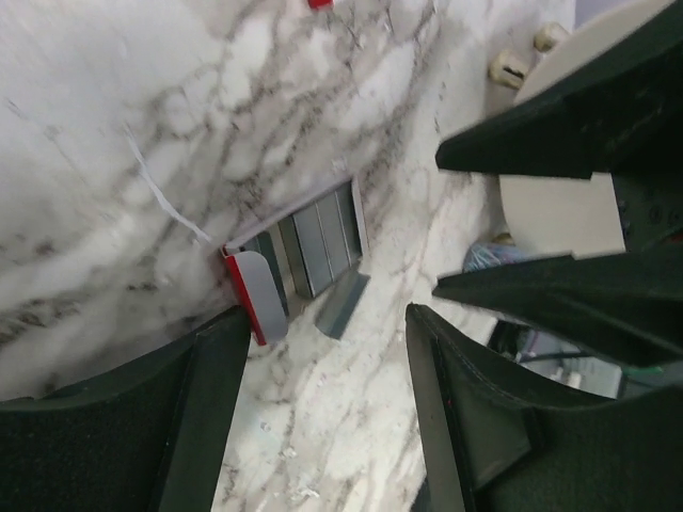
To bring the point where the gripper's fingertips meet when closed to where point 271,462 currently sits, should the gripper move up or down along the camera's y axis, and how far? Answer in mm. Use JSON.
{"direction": "down", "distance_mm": 68}

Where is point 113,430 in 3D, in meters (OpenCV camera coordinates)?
(-0.035, 0.026, 0.063)

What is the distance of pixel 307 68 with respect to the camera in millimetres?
159

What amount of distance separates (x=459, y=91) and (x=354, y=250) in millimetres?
150

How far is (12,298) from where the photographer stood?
9.5 centimetres

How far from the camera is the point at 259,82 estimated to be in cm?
14.1

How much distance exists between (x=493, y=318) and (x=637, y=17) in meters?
0.273

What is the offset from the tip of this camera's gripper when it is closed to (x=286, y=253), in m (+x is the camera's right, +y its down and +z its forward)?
(-0.015, -0.022, 0.007)

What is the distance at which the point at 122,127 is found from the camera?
10.8 cm

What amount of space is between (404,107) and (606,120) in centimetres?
10.1

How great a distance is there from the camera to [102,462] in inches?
2.36

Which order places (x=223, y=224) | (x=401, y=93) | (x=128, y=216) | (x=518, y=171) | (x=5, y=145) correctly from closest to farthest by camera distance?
(x=5, y=145), (x=128, y=216), (x=223, y=224), (x=518, y=171), (x=401, y=93)

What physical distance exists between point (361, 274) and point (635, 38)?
135 millimetres

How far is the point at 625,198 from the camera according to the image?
0.171 m

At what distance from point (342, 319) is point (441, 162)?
8.3 centimetres

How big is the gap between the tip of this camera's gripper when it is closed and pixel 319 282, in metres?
0.025

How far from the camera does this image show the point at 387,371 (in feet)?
0.838

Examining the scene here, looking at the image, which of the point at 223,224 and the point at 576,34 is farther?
the point at 576,34

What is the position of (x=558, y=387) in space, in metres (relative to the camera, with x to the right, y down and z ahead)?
(0.039, 0.023, 0.076)

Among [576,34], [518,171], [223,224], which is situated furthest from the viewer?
[576,34]

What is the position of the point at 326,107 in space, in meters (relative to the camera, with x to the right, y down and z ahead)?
(-0.008, -0.063, 0.171)

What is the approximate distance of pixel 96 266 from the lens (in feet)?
0.357

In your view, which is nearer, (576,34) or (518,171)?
(518,171)

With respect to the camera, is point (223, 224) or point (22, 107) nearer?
point (22, 107)

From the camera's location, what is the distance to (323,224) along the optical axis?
169 millimetres

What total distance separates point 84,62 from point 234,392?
0.321 feet

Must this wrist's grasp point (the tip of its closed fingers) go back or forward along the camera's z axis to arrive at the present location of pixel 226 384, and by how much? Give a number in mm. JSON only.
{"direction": "back", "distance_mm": 27}
